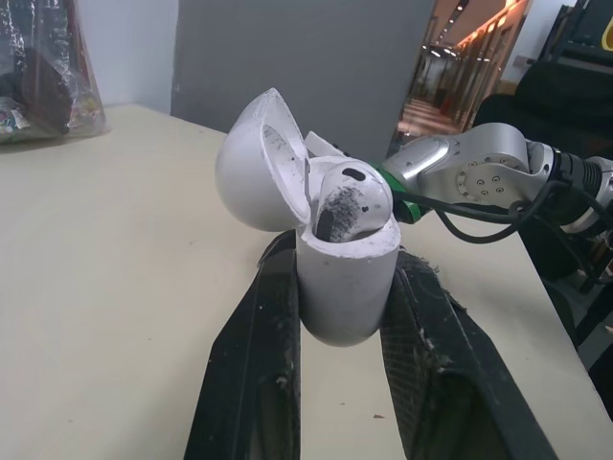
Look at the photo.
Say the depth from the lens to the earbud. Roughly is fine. About 3 inches
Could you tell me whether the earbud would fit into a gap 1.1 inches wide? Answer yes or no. Yes
